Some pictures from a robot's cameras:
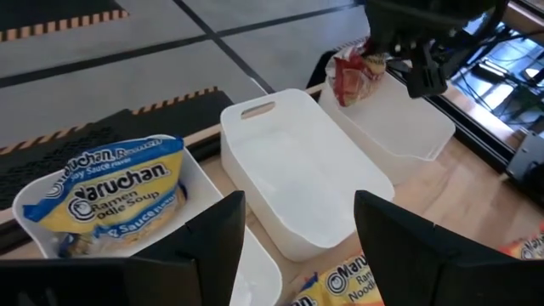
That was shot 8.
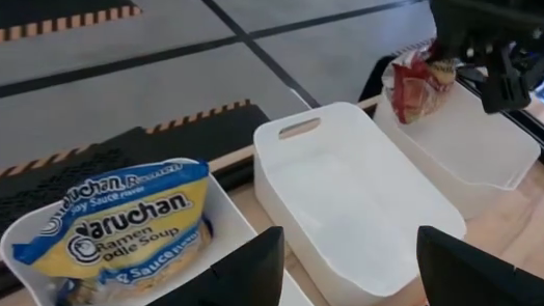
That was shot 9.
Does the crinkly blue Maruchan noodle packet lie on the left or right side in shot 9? left
